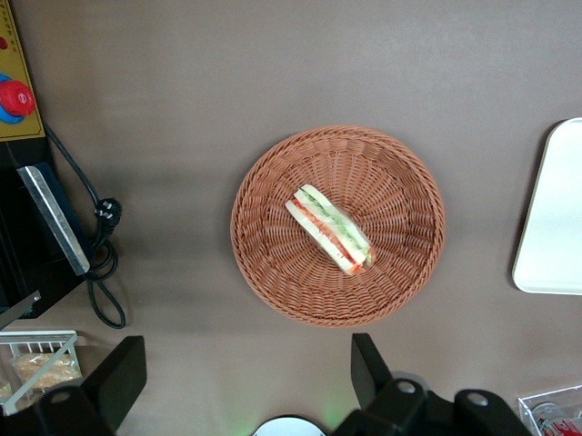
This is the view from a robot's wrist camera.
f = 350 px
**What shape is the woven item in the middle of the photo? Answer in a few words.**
Round, like a shallow bowl

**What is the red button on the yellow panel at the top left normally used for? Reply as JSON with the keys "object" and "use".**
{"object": "red button", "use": "stopping a machine in an emergency"}

**How far away does pixel (28, 16) sit from the point where this was shot? Measure in millimeters.**
467

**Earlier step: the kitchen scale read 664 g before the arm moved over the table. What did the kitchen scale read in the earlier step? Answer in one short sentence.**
The kitchen scale read 664 g.

**As seen in the photo, which lies farther from the camera: the round reddish-brown wicker basket located at (268, 272) or the spot located at (330, 226)?**
round reddish-brown wicker basket

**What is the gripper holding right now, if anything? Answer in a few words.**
Nothing

